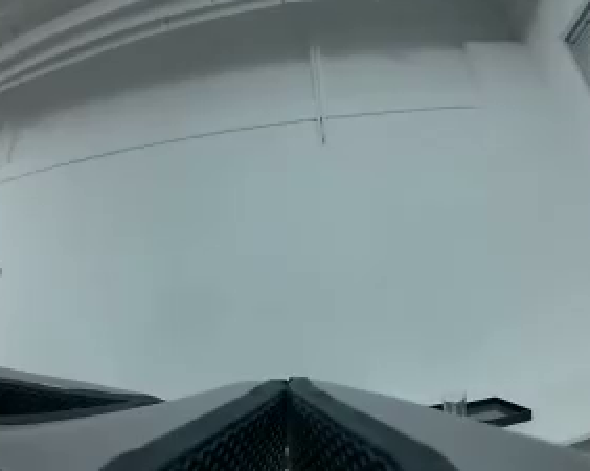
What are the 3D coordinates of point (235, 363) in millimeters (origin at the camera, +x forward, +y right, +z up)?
(1323, -259, -561)

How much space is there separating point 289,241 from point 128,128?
1254 mm

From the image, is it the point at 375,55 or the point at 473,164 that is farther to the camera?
the point at 375,55

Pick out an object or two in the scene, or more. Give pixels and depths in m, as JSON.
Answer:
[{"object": "tray", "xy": [496, 411], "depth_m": 0.882}]

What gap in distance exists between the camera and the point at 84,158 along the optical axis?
68.74 inches

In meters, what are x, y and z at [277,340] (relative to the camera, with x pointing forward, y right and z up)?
(1.323, -0.075, -0.450)

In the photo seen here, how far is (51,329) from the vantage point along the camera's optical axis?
1.491 m

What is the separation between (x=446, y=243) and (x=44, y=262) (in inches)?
86.31

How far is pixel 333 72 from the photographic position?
64.38 inches

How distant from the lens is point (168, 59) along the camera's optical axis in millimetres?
1856

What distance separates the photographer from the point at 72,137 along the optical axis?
1818 millimetres

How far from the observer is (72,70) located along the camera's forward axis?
79.53 inches

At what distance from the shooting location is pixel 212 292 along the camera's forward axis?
141.6cm

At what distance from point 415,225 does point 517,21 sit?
1.570 metres

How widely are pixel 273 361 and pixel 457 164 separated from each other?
123.9cm

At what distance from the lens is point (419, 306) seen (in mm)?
1272

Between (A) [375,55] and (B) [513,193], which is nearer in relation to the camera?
(B) [513,193]

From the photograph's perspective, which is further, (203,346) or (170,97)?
(170,97)
